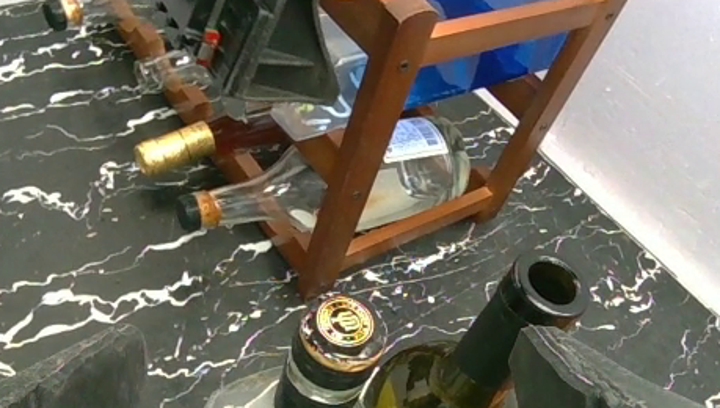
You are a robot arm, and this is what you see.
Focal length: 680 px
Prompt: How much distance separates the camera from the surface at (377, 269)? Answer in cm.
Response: 59.9 centimeters.

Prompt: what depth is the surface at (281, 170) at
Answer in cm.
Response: 55.7 centimeters.

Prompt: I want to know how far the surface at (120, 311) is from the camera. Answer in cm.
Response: 50.8 centimeters.

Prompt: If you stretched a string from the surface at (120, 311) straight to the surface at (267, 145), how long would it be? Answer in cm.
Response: 20.3 centimeters.

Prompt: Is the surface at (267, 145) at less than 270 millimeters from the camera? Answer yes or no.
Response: No.

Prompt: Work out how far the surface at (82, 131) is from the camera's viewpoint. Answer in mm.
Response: 620 millimeters.

